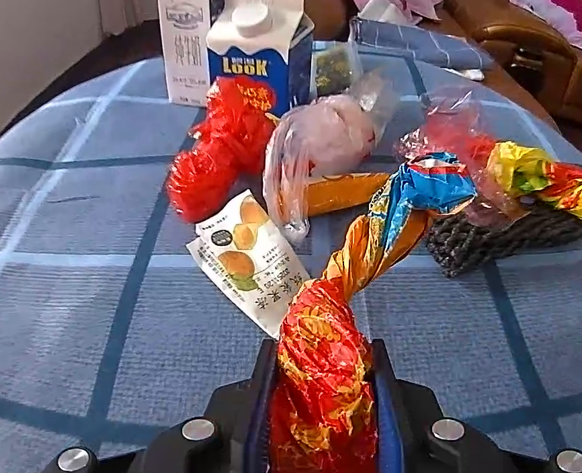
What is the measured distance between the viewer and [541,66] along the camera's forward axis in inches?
56.76

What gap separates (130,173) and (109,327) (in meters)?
0.137

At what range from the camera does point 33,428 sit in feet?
0.497

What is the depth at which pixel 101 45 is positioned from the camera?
208.4 centimetres

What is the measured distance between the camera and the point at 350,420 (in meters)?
0.095

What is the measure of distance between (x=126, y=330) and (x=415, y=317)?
0.150 m

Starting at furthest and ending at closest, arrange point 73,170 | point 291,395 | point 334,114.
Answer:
point 73,170 → point 334,114 → point 291,395

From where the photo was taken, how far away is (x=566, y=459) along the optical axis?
0.057 metres

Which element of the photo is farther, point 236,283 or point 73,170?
point 73,170

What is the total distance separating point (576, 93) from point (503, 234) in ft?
6.028

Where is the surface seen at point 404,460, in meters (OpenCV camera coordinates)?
(0.021, 0.042, 0.068)

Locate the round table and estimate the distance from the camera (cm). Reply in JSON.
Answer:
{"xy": [52, 279], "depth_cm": 21.9}

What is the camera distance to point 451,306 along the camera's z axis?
0.210 m

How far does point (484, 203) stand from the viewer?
218 millimetres

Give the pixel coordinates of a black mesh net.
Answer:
[509, 232]

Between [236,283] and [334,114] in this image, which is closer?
[236,283]

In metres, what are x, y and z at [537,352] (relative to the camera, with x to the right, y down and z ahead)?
(0.127, 0.060, 0.182)

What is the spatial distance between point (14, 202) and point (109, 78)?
0.669 feet

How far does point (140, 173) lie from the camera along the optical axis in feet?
0.962

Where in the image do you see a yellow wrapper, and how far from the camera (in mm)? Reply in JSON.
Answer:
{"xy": [563, 179], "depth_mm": 213}
